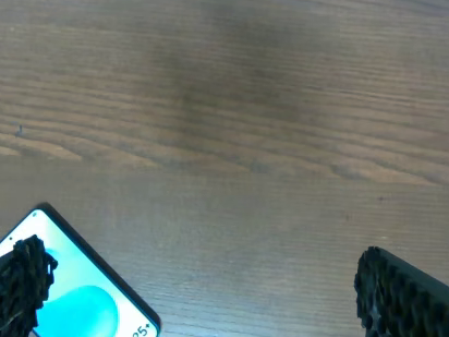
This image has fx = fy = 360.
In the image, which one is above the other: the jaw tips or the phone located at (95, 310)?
the jaw tips
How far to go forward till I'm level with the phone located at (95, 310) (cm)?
13.5 centimetres
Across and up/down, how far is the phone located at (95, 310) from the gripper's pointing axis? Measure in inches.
left 3.6 inches / down 7.4 inches
